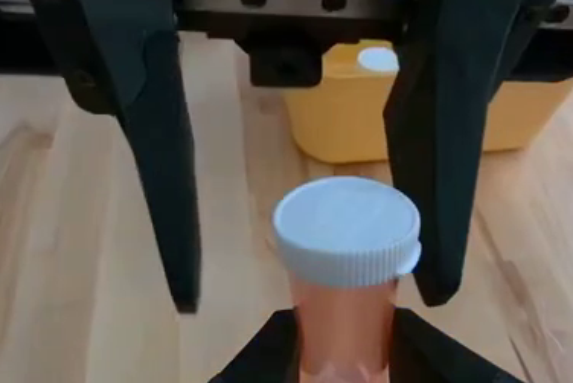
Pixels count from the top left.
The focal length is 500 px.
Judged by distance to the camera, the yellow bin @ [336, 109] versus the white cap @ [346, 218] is farther.
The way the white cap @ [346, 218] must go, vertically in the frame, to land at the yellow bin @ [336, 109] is up.
